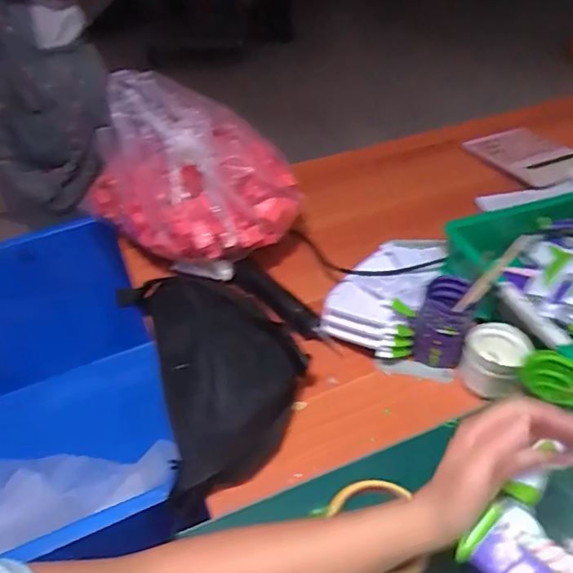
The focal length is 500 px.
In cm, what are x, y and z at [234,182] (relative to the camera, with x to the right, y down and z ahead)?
(-7.1, -14.3, 69.1)

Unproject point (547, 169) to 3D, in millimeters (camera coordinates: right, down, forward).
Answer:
(466, -209, 902)

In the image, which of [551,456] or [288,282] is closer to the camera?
[551,456]

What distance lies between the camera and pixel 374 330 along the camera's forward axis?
582 mm

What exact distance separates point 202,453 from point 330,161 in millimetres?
654

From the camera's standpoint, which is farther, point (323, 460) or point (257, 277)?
point (257, 277)

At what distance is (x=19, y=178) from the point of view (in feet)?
4.20

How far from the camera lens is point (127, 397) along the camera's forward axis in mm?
1064

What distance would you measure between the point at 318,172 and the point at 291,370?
52.6 cm

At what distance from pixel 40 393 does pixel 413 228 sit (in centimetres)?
83.5

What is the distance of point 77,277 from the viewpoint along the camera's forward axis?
100.3 cm

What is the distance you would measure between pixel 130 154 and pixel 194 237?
174 mm

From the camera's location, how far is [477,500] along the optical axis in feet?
1.08

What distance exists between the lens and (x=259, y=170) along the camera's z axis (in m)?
0.71

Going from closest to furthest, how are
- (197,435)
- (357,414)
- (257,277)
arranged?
(197,435) < (357,414) < (257,277)

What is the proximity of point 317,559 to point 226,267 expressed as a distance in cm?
42.3

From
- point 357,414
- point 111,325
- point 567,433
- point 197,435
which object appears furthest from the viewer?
point 111,325

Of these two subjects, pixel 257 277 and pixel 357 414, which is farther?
pixel 257 277

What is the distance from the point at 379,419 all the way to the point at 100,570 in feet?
1.04

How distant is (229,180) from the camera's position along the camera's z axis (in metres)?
0.68

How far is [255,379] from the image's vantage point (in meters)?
0.53

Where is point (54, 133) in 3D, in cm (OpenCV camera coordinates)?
(-55.7, -36.7, 121.1)

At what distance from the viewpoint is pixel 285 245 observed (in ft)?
2.53
